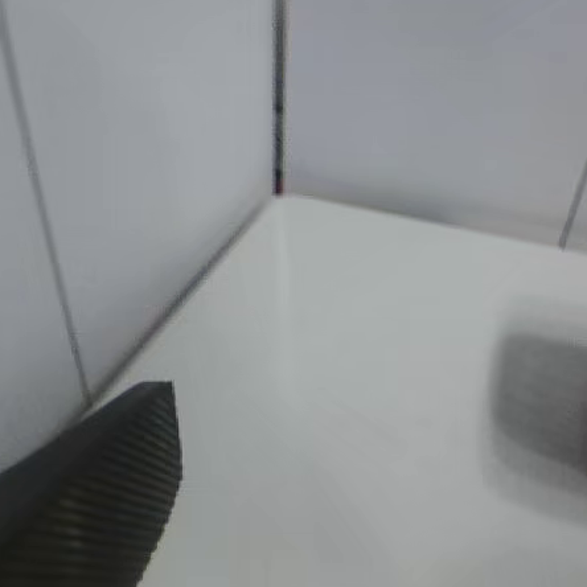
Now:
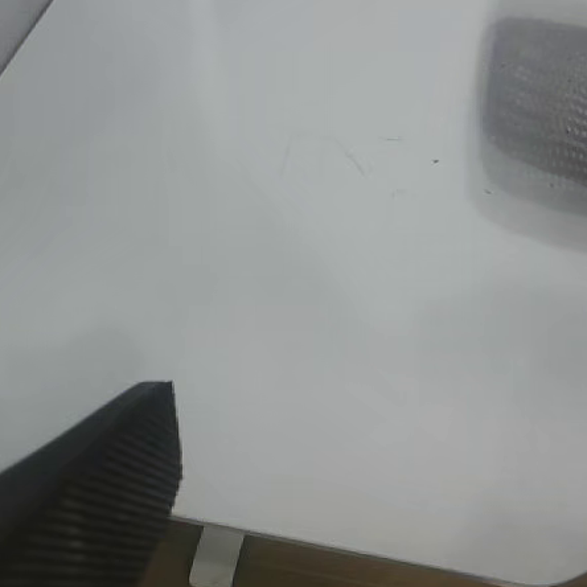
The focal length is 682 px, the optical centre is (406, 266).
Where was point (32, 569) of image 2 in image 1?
on the gripper
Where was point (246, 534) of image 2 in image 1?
out of view
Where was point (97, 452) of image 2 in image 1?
on the gripper
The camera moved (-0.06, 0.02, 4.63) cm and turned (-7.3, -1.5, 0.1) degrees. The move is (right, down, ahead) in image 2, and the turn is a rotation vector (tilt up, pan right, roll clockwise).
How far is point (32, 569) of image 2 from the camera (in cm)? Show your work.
In image 1: it moves with the camera, so can't triangulate
Estimated depth: about 7.7 cm
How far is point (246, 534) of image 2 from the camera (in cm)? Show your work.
In image 1: out of view, so can't triangulate
Estimated depth: about 33.0 cm
